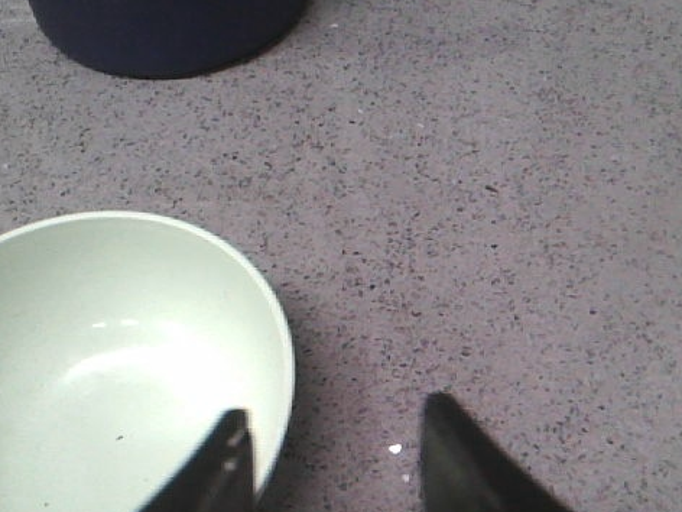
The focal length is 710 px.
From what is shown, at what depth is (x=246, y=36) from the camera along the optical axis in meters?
0.38

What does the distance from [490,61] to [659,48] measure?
91 mm

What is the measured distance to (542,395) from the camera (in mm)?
266

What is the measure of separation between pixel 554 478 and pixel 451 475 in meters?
0.18

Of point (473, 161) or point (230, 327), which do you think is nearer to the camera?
point (230, 327)

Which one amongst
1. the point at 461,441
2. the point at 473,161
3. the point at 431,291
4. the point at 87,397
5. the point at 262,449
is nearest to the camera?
the point at 461,441

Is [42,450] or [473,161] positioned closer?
[42,450]

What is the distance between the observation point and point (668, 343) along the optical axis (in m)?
0.28

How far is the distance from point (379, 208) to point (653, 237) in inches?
4.68

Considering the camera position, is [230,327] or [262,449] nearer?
[262,449]

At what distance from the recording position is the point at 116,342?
27.6 cm

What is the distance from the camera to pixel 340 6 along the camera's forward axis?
16.47 inches

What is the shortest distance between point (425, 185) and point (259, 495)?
0.797ft

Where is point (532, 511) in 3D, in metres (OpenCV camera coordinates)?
(0.021, 0.028, 0.079)

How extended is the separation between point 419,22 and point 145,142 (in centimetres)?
17.0

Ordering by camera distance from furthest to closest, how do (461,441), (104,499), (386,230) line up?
(386,230), (104,499), (461,441)

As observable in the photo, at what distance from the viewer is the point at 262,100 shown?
0.37 metres

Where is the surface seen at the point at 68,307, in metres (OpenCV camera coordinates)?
(-0.102, 0.019, 0.267)

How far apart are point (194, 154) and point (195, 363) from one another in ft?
0.39

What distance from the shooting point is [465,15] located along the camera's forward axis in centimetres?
41.1

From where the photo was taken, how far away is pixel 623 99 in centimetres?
36.5

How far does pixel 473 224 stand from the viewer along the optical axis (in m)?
0.32

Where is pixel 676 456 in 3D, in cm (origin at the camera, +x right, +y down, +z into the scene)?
(11.7, 7.0, 25.2)
